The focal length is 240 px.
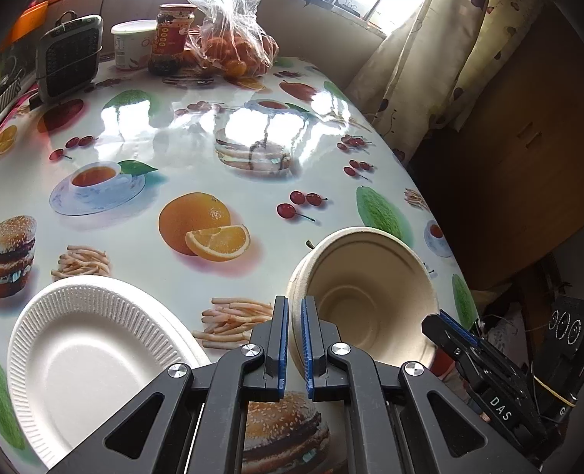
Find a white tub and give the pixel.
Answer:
[134, 43]

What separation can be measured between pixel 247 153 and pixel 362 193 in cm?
16.0

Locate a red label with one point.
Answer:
(173,39)

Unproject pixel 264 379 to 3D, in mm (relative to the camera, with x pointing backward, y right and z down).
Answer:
(-69, -9, 48)

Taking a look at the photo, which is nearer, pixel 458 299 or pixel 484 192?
pixel 458 299

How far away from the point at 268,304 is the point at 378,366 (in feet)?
0.403

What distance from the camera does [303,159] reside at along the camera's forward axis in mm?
296

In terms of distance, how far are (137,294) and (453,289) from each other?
1.249 feet

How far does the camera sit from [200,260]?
0.179 meters

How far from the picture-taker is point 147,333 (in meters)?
0.114

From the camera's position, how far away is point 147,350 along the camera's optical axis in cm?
11.2

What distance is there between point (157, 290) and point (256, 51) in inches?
17.01

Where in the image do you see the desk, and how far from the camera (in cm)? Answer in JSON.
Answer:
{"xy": [178, 151], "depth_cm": 22.4}

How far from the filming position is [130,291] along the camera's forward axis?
0.407ft

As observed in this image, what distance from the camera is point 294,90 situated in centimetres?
41.2

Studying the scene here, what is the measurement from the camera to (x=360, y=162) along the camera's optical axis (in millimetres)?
348

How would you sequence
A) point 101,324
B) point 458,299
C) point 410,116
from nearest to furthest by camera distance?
point 101,324 → point 458,299 → point 410,116

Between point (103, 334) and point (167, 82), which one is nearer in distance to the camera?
point (103, 334)

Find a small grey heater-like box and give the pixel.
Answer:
[69,58]

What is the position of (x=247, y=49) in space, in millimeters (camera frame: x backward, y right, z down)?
(-327, -81, -345)

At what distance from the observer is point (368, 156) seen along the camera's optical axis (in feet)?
1.197
